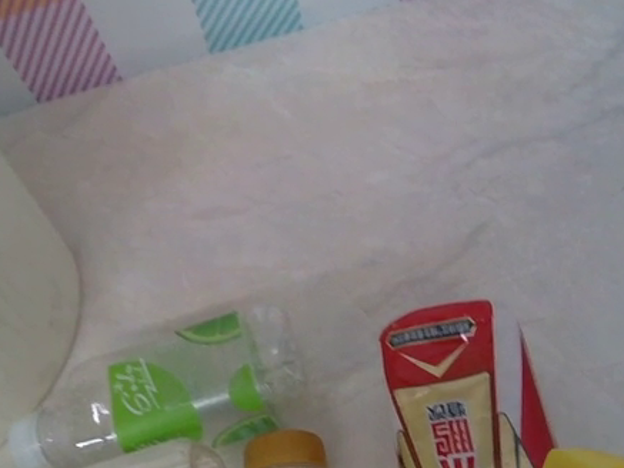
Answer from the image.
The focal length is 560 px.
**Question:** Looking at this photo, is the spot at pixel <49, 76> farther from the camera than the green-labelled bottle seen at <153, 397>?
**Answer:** Yes

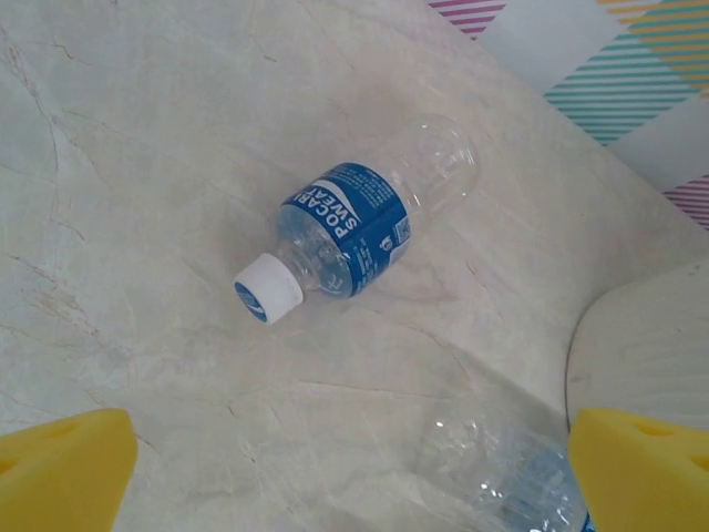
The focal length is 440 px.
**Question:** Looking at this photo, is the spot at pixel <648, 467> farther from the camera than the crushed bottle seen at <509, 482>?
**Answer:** No

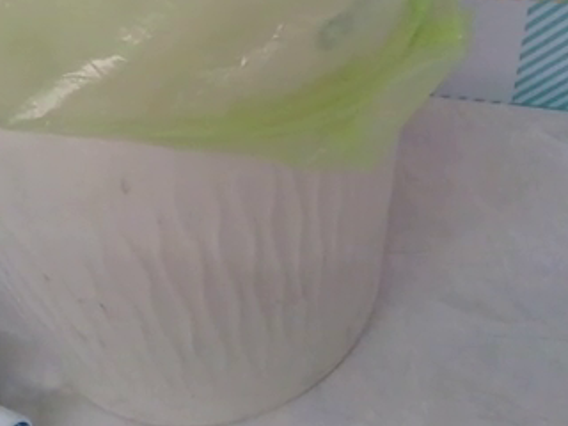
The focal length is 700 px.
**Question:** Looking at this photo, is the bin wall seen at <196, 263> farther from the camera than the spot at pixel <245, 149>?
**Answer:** Yes

